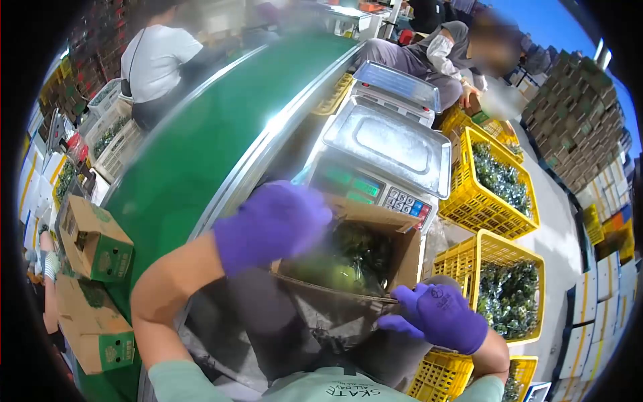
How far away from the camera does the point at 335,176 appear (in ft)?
1.54

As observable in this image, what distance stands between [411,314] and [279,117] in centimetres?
58.0

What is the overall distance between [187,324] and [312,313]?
508 mm

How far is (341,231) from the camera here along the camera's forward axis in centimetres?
36.1

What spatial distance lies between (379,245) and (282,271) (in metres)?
0.18

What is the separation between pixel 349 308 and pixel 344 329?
93 mm

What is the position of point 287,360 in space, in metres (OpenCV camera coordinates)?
(-0.098, 0.327, 0.335)

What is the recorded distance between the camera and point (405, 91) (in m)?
0.65

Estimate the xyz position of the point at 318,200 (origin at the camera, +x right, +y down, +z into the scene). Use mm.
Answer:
(-18, -6, 238)

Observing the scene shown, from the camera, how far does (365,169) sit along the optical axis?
455mm

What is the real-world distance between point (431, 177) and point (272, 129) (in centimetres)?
44.0

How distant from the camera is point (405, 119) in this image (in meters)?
0.55

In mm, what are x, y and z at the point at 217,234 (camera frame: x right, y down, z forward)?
(-117, 29, 181)

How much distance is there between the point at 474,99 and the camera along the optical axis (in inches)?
34.42

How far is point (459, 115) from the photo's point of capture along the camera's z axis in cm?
92.4

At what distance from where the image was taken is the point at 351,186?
47.1cm

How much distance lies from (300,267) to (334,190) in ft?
0.74

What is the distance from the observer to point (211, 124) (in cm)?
69.0
